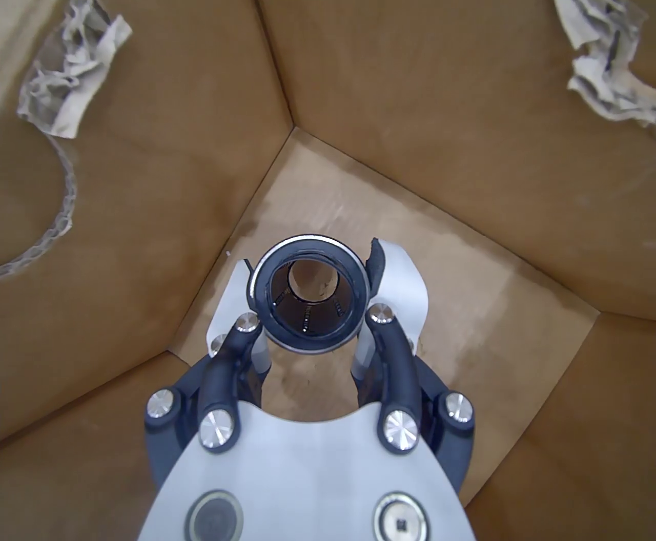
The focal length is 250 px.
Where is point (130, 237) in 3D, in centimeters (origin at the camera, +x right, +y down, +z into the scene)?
(-8.4, -1.1, 10.7)

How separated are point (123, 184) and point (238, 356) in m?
0.077

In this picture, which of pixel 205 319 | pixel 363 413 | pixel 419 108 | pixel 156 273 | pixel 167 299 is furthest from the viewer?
pixel 205 319

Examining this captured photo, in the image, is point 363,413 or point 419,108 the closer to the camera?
point 363,413

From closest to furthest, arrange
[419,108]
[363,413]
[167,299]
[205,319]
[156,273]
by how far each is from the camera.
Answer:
[363,413]
[419,108]
[156,273]
[167,299]
[205,319]

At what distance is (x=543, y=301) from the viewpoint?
17.8 centimetres

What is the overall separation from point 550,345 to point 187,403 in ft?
0.809

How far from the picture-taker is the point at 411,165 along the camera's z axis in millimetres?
152

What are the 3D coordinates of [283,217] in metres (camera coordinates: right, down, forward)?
(-0.028, -0.035, 0.197)

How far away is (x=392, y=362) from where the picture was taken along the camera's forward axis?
0.229 feet

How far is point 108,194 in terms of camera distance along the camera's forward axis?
3.40 inches

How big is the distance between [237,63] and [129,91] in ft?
0.178

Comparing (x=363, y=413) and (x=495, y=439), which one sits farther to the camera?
(x=495, y=439)

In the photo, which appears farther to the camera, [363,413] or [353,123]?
[353,123]

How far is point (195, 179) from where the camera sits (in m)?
0.125

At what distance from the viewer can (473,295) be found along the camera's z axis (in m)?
0.183

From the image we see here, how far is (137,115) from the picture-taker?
0.079m

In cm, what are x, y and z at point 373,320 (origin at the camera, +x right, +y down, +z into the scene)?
(1.7, 1.9, 7.7)

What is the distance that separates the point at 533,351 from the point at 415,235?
131mm

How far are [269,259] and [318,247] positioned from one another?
2.1cm

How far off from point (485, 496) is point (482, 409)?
73 mm

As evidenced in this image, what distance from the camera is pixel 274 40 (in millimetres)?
113

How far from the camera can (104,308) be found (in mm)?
114
